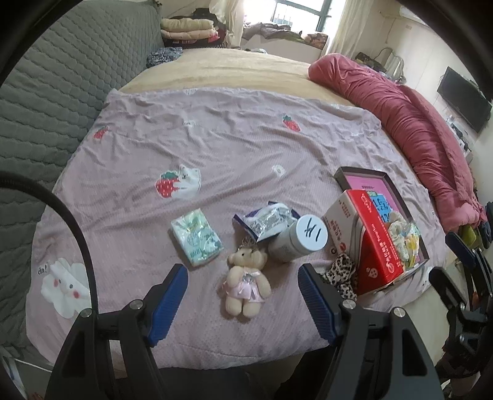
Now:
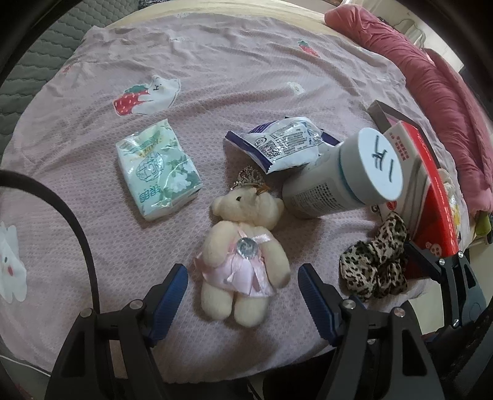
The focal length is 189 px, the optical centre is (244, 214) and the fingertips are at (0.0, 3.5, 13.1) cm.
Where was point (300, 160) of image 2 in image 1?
[275, 231]
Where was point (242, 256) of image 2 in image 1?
[245, 282]
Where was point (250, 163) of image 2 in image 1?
[248, 233]
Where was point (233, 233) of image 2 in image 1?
[241, 272]
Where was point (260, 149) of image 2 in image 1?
[252, 229]
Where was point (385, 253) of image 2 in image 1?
[334, 278]
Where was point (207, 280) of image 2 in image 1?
[229, 294]
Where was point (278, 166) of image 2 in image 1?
[262, 237]
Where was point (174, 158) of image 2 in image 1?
[207, 233]
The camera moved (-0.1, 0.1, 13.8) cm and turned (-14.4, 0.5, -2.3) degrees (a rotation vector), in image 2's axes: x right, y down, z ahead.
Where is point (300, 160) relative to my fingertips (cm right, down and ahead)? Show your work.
Match in image 1: (275, 231)
Lens distortion: too large to triangulate
Depth by eye ≈ 14.5 cm
Right of the camera ≈ 4.6 cm
Down from the camera ≈ -4.5 cm
Offset = (right, down, depth) - fingertips = (4.6, -4.5, 14.5) - (0.0, 3.5, 13.1) = (4.6, -8.0, 1.4) cm
Between the fingers? no
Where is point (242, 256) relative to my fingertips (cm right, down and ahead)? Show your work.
Match in image 1: (245, 282)
Lens distortion: too large to triangulate
Depth by eye ≈ 12.1 cm
Right of the camera = (x - centre x) * depth / focal length = (242 - 244) * 12.1 / 189 = -0.1 cm
Down from the camera = (y - centre y) * depth / focal length = (256 - 214) * 12.1 / 189 = 2.7 cm
Offset = (right, down, depth) - fingertips = (-0.1, 2.7, 12.1) - (0.0, 3.5, 13.1) = (-0.1, -0.8, -1.0) cm
Between the fingers? yes
